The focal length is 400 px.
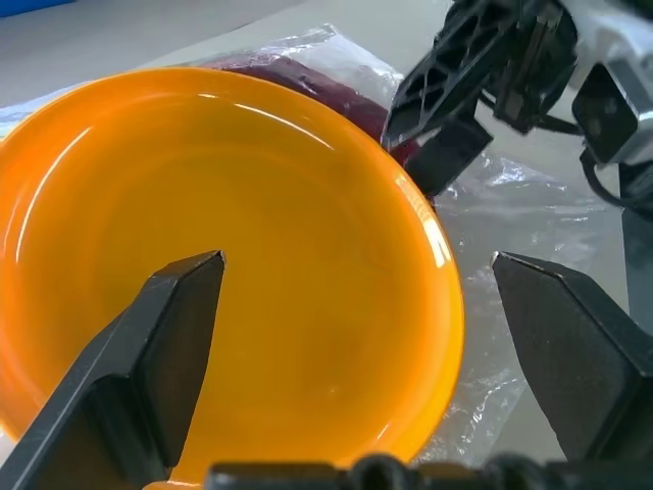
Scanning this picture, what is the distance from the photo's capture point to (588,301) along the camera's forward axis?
73mm

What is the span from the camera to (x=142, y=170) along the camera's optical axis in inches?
6.81

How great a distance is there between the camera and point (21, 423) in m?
0.102

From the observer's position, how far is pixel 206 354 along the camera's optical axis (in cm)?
8.8

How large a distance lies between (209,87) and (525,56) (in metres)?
0.137

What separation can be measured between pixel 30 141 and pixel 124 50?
0.158 m

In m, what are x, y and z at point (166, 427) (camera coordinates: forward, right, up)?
(0.068, -0.027, -0.031)

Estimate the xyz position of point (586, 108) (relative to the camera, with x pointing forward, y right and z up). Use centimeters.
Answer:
(17.2, 11.4, 6.1)

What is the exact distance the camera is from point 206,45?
29.7 centimetres

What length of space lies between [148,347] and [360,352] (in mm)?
127

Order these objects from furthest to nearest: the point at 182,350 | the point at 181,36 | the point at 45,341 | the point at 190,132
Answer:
the point at 181,36 → the point at 190,132 → the point at 45,341 → the point at 182,350

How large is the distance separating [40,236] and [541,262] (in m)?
0.159

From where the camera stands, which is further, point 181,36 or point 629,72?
point 181,36

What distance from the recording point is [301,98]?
0.203 metres

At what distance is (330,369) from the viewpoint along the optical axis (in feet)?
0.558

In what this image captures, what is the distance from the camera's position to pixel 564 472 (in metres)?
0.047

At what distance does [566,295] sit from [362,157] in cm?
14.5

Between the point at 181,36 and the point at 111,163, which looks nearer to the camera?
the point at 111,163

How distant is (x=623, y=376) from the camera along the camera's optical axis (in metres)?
0.062

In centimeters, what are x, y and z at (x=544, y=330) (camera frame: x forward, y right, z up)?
(8.2, 4.5, -1.7)

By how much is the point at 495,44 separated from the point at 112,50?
24.3 centimetres

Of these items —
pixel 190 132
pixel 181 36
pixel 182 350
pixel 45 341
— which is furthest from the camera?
pixel 181 36
